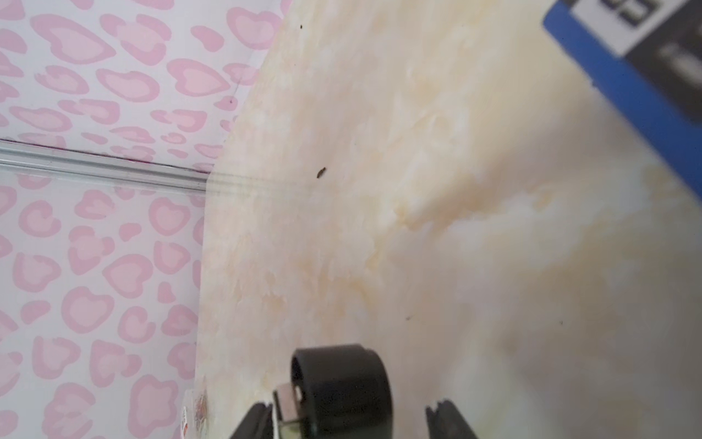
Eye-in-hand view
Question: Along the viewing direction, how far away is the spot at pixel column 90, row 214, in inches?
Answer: Maybe 25.5 in.

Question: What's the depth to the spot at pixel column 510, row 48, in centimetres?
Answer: I'd estimate 11.7 cm.

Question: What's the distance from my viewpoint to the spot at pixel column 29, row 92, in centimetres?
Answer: About 48.4 cm.

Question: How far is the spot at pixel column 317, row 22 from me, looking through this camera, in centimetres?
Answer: About 26.5 cm.

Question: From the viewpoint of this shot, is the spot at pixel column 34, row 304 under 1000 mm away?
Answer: Yes

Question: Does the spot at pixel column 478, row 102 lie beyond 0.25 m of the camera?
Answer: No

